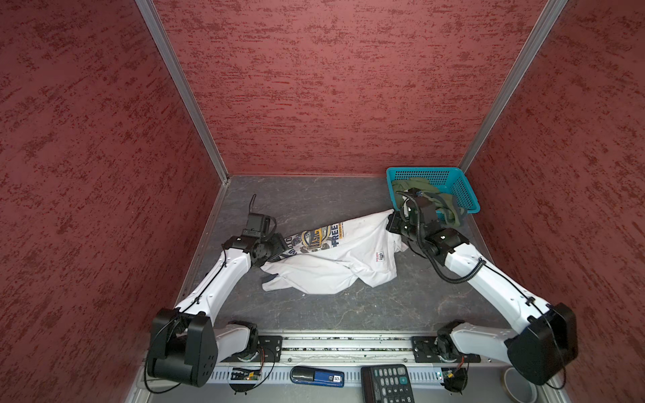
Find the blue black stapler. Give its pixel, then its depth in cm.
(329, 377), 67.5 cm
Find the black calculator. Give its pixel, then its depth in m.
(380, 378), 0.688 m
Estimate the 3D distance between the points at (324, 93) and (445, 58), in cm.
43.7
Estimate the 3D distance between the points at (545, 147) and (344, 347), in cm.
89.8
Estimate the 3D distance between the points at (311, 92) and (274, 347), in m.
0.889
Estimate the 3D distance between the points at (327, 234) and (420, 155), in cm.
61.7
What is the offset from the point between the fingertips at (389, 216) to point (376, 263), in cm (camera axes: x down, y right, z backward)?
16.4, -4.2, -1.4
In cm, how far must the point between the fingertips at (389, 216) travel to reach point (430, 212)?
23.4
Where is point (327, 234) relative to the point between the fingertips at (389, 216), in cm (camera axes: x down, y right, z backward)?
7.6, -21.3, -9.3
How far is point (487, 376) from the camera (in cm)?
72.1
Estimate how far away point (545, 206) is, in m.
0.768
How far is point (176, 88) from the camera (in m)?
0.888
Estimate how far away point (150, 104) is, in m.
0.761
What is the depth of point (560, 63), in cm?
72.6
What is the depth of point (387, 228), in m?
0.729
